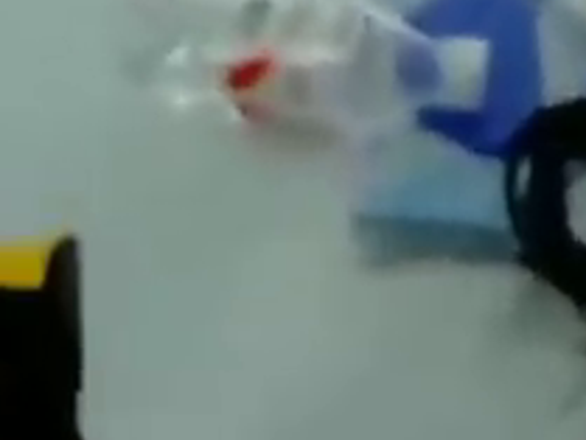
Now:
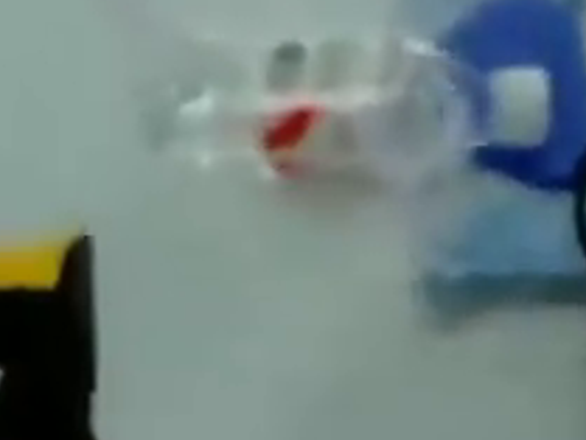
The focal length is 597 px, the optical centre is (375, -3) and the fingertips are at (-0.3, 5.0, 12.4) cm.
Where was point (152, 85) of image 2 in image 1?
[141, 46]
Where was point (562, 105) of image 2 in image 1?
[501, 74]
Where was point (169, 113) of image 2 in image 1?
[151, 61]
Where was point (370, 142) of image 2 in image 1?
[326, 96]
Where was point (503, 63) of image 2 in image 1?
[451, 32]
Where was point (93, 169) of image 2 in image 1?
[83, 130]
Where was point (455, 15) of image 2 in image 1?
out of view
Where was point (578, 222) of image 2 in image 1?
[507, 187]
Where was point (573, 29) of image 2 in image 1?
[530, 18]
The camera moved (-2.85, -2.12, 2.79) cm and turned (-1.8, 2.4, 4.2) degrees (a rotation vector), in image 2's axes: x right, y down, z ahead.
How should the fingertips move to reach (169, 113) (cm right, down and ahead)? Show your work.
Same point in image 1: (151, 61)
Lens distortion: large, but it mostly cancels out here
Without the rotation = (151, 61) rotated by (1.8, -2.4, -4.2) degrees = (128, 60)
Shift in y = 60 - 113 = -53 px
Pixels from centre = 60 - (-3) = 63 px
Depth = (focal length · move down - pixels from centre · move ahead) / shift = (597 · (-2.12) - 63 · 2.79) / (-53) = (-1265.64 - 175.77) / (-53) = -1441.41 / (-53) = 27.2 cm
Right of the camera ≈ -9.9 cm
Down from the camera ≈ 5.6 cm
Offset = (right, down, depth) - fingertips = (-9.9, 5.6, 27.2) - (-0.3, 5.0, 12.4) = (-9.6, 0.6, 14.8) cm
Would the fingertips close on that exact spot? no
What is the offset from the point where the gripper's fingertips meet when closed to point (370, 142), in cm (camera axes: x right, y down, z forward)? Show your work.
Same point in image 1: (326, 96)
Lens distortion: small
Without the rotation = (326, 96) rotated by (1.8, -2.4, -4.2) degrees = (308, 81)
Shift in x = 308 - 370 = -62 px
Pixels from centre = 308 - 375 = -67 px
Depth = (focal length · move right - pixels from centre · move ahead) / shift = (597 · (-2.85) - (-67) · 2.79) / (-62) = (-1701.45 - (-186.93)) / (-62) = -1514.52 / (-62) = 24.4 cm
Right of the camera ≈ -0.2 cm
Down from the camera ≈ 6.1 cm
Offset = (right, down, depth) - fingertips = (-0.2, 6.1, 24.4) - (-0.3, 5.0, 12.4) = (0.1, 1.1, 12.0) cm
Would the fingertips close on that exact spot? no
